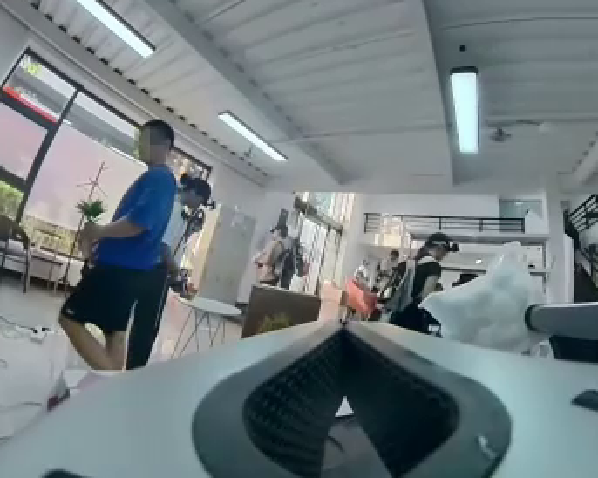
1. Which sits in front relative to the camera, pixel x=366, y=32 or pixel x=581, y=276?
pixel x=366, y=32
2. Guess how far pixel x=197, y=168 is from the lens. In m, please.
4.85 m
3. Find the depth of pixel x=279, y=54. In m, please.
2.20 m
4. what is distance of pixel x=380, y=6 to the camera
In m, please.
1.39 m
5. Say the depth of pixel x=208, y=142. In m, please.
4.60 m
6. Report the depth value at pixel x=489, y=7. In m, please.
1.07 m
